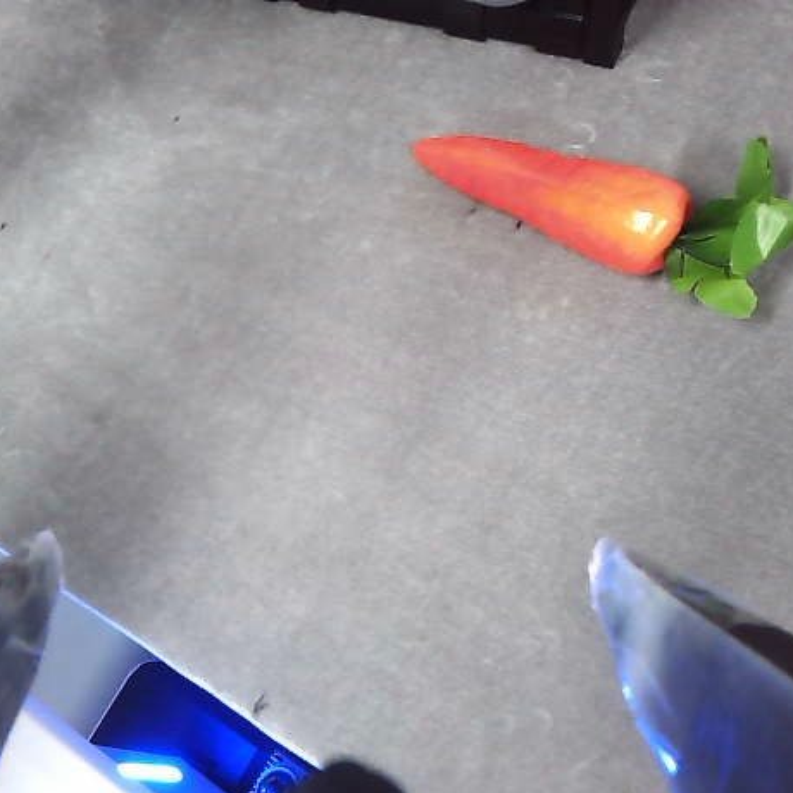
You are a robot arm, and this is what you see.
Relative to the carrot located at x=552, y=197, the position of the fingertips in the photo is lower.
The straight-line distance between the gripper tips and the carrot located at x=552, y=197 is 26 cm.
